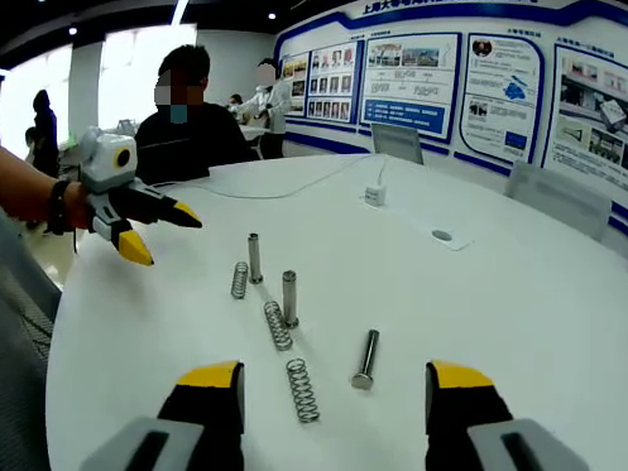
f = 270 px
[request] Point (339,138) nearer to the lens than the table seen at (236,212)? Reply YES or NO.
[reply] NO
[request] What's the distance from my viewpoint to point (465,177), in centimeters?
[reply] 196.3 centimeters or so.
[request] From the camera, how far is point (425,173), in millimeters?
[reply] Somewhere near 914 millimeters.
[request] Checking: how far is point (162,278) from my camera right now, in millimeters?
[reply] 287 millimeters.
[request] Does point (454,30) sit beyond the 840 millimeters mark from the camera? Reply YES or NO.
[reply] YES
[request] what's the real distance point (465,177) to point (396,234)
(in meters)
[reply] They're about 1.977 meters apart.
